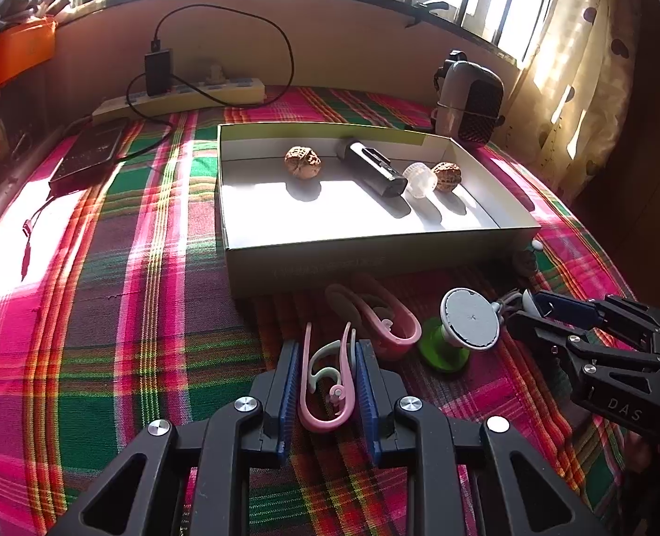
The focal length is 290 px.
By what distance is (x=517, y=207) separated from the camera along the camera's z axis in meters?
0.218

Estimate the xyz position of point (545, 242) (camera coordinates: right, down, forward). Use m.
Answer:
(0.238, -0.030, 0.253)

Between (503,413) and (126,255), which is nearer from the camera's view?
(503,413)

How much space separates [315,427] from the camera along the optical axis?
0.095 metres

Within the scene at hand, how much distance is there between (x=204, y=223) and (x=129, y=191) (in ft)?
0.283

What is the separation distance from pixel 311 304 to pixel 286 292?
0.56 inches

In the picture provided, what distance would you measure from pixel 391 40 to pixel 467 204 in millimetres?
424

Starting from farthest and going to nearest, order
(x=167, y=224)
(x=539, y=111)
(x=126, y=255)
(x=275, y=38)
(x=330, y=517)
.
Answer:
1. (x=539, y=111)
2. (x=275, y=38)
3. (x=167, y=224)
4. (x=126, y=255)
5. (x=330, y=517)

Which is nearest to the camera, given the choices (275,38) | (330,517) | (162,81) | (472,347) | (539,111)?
(330,517)

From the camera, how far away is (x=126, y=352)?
0.364 feet

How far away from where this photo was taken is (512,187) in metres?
0.333

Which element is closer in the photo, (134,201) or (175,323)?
(175,323)

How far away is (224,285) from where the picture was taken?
0.148m

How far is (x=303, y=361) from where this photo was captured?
0.110m

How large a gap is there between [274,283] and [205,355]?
49 millimetres

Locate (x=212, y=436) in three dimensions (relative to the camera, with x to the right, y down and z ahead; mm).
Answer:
(-29, 42, 59)

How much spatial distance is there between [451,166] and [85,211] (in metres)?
0.320

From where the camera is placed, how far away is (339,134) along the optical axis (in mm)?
245

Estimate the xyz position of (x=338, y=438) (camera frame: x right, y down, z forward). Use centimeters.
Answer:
(0.4, 7.2, 10.7)

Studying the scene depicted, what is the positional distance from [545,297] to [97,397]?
0.270m

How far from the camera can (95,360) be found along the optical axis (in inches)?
4.06

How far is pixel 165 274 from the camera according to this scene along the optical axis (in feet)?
0.477
